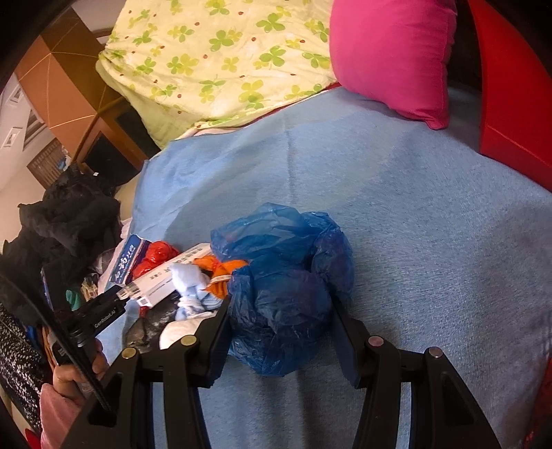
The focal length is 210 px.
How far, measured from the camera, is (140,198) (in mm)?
538

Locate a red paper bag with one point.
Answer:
(511,104)

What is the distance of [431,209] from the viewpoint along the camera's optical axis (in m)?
0.150

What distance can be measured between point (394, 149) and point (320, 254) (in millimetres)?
183

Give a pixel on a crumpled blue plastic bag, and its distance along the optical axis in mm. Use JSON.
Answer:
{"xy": [286, 287], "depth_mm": 99}

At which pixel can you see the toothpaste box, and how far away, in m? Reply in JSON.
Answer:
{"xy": [128, 259], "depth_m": 0.261}

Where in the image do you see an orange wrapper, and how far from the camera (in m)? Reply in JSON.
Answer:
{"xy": [224, 273], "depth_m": 0.187}

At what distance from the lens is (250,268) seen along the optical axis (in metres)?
0.109

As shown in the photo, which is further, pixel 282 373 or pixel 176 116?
pixel 176 116

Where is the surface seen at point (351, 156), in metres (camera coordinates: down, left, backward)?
(-0.105, -0.087, -0.231)

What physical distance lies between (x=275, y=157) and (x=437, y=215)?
246 mm

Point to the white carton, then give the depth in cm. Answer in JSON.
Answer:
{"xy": [166, 280], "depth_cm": 18.9}

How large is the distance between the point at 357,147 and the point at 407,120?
0.349ft

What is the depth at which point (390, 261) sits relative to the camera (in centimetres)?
14.6

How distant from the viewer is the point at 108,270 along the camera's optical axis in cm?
51.3

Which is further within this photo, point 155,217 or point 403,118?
point 155,217

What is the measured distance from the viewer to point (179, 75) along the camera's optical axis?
580 mm

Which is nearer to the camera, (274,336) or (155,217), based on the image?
(274,336)

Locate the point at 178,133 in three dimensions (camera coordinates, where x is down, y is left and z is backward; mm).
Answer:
(-515, 473, -819)

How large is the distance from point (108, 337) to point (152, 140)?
3.123 feet

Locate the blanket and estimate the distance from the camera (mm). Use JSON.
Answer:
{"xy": [414, 214], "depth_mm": 156}

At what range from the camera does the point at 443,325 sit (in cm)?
10.2

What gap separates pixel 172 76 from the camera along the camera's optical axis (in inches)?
22.72
